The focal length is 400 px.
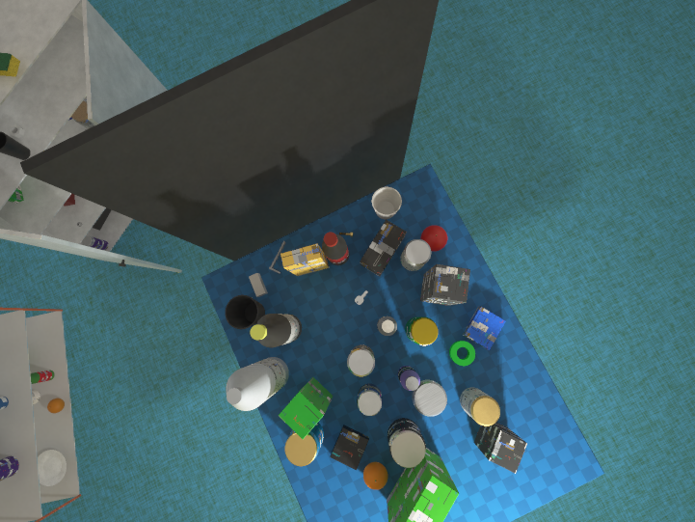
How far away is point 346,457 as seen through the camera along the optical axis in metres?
1.019

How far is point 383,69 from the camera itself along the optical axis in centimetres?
82.9

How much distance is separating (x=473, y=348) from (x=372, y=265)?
0.336 m

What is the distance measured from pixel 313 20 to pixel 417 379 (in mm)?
755

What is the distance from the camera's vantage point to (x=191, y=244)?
2094mm

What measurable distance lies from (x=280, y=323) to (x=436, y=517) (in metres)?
0.502

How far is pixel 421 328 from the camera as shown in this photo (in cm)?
93.6

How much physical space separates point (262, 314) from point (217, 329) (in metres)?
1.071

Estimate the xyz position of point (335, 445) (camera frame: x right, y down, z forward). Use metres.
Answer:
(-0.028, 0.464, 1.025)

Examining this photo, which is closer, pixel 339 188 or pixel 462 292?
pixel 462 292

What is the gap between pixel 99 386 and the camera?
201.9cm

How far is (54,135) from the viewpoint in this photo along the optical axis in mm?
1476

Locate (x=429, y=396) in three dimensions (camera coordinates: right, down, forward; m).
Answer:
(0.206, 0.339, 1.020)

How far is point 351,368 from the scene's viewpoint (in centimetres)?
95.5

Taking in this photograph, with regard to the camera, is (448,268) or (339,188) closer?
(448,268)

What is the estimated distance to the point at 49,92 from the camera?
4.929 feet

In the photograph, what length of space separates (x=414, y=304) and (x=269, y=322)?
1.341 feet

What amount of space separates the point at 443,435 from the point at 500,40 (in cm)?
205.4

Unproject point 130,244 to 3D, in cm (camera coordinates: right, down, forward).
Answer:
(-113.4, -8.4, 211.3)

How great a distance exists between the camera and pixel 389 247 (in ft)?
3.423
